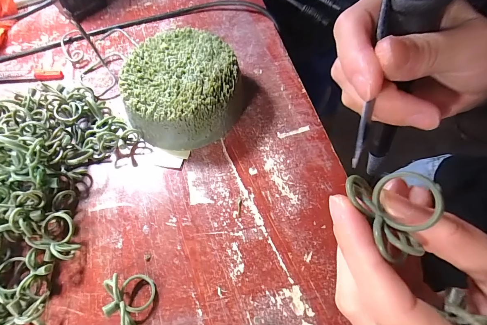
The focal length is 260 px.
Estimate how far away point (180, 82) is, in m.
0.213
